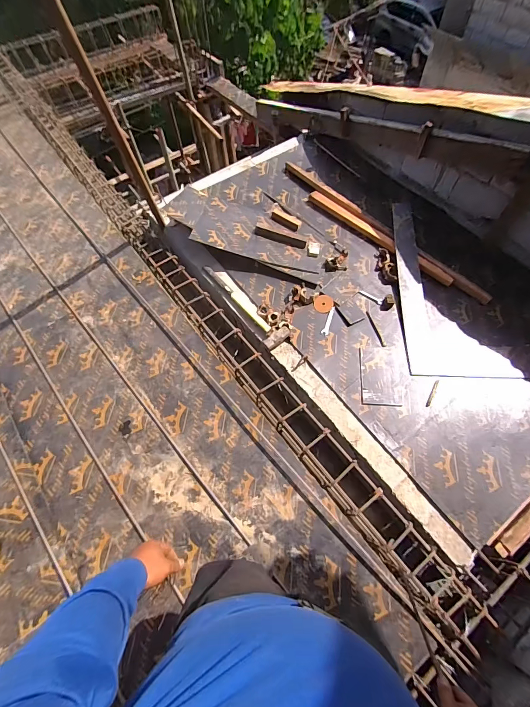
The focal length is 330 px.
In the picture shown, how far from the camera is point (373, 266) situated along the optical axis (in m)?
1.91

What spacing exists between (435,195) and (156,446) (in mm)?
2225

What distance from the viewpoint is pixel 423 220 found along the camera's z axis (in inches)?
81.46

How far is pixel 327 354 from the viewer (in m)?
1.63

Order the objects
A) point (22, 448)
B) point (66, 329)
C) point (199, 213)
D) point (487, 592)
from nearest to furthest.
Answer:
point (487, 592) < point (22, 448) < point (66, 329) < point (199, 213)

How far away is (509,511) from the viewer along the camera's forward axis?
1.29 metres

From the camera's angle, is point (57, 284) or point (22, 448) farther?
point (57, 284)

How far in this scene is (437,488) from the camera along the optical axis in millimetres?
1340

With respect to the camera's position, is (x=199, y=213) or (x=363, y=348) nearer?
(x=363, y=348)

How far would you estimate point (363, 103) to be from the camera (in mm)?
2078

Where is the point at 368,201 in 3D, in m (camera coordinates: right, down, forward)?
(0.674, -0.990, 2.127)

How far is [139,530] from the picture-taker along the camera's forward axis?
1.29 meters

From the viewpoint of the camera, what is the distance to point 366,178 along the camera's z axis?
86.61 inches

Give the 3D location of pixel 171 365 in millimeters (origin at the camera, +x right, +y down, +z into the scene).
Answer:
(-464, 60, 1623)

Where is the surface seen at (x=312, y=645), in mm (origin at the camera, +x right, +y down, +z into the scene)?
(46, 281, 315)

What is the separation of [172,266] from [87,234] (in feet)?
1.99

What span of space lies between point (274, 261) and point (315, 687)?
1.80 m

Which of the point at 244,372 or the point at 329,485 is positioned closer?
the point at 329,485

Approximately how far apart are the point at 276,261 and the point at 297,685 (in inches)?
71.00

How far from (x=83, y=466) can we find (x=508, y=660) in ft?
5.65

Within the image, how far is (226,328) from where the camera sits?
1938 millimetres

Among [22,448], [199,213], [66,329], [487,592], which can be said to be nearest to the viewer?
[487,592]

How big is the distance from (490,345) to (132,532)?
1848 millimetres
